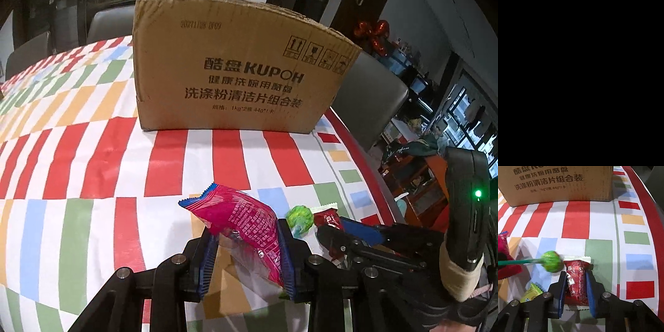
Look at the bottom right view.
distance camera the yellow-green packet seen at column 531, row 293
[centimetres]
11.6
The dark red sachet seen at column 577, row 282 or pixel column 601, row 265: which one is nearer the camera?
dark red sachet seen at column 577, row 282
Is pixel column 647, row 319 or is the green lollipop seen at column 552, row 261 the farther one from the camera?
green lollipop seen at column 552, row 261
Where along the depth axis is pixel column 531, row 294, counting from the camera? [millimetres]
116
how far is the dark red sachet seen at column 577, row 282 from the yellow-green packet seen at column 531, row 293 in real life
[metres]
0.061
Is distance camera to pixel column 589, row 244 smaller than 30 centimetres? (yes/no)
Yes.
